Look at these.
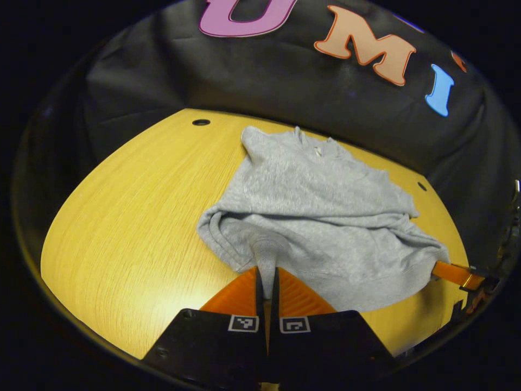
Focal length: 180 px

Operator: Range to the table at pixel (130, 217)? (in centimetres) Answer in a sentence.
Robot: The table at pixel (130, 217) sits about 19.8 cm away.
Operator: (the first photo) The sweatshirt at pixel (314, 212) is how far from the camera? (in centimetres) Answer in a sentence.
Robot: The camera is 22.9 cm from the sweatshirt at pixel (314, 212).
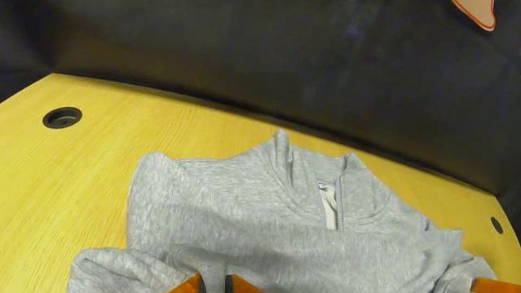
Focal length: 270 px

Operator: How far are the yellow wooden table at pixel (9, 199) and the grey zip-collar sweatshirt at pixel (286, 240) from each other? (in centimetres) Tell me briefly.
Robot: About 24.5 cm apart.
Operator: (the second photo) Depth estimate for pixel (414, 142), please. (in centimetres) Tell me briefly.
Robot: Estimated at 39.0 cm.
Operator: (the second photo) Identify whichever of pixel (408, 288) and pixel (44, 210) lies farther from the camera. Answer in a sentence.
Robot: Pixel (408, 288) is deeper.
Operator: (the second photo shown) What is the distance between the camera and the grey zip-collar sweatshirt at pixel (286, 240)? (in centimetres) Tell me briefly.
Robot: Depth: 19.8 cm.
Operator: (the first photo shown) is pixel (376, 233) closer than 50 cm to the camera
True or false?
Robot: true
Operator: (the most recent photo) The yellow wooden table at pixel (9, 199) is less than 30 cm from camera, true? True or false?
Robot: true
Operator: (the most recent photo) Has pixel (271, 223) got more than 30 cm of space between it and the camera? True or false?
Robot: false
